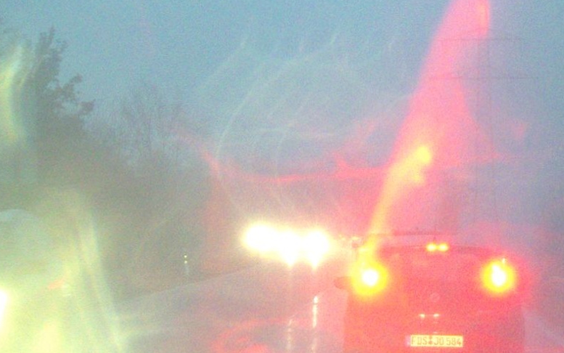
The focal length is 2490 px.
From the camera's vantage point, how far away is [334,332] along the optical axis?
21.6 meters

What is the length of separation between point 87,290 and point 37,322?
0.57 metres

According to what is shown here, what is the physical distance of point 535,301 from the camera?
2162cm

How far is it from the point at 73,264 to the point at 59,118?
23.6m

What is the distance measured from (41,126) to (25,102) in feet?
1.78

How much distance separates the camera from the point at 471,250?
21.7 meters

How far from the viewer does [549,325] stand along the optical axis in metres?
21.5

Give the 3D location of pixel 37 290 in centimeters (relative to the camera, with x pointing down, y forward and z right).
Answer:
(105, 2341, -228)

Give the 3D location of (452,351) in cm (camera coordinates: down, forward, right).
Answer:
(150, 2149, 147)

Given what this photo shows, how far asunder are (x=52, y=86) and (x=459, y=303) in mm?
26005

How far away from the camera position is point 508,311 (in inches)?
847

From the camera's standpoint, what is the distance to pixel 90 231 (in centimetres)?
2329

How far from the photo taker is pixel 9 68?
46826 millimetres

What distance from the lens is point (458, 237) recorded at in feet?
72.5

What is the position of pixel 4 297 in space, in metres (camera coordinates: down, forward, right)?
(1.11, 23.10, -2.55)

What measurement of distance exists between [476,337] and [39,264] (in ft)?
14.2

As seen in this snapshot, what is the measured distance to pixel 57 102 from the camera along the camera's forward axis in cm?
4688
